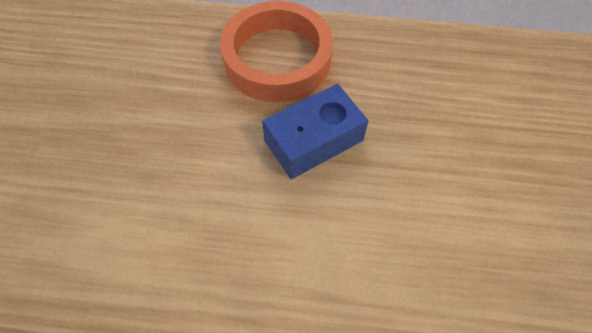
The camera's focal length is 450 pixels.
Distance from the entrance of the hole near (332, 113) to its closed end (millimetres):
8 mm
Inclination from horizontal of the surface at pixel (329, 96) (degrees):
0 degrees
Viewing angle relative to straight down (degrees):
29 degrees
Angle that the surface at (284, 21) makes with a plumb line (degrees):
0 degrees
